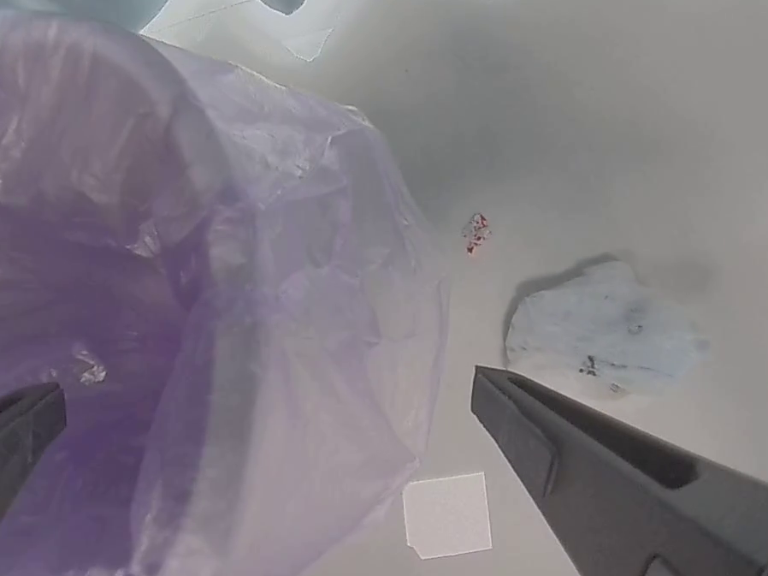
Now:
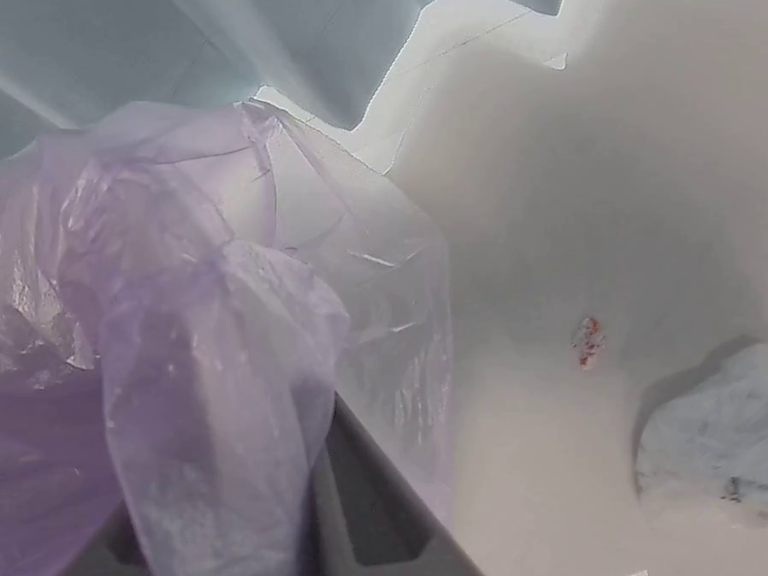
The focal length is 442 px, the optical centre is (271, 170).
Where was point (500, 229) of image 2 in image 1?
[413, 127]
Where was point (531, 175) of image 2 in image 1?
[447, 86]
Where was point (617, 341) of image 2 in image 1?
[500, 237]
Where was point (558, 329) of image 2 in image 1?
[451, 219]
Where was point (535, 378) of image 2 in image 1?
[428, 258]
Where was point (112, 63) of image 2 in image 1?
out of view
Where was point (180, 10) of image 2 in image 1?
out of view
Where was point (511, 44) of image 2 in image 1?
out of view
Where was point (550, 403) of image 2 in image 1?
[438, 280]
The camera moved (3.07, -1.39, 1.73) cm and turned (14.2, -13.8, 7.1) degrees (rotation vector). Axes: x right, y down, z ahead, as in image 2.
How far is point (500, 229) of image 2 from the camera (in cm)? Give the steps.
Match in image 1: (413, 127)
Lens distortion: too large to triangulate
Depth by eye: about 29.5 cm
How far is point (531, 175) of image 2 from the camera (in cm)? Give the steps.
Match in image 1: (447, 86)
Lens distortion: too large to triangulate
Depth by eye: about 30.2 cm
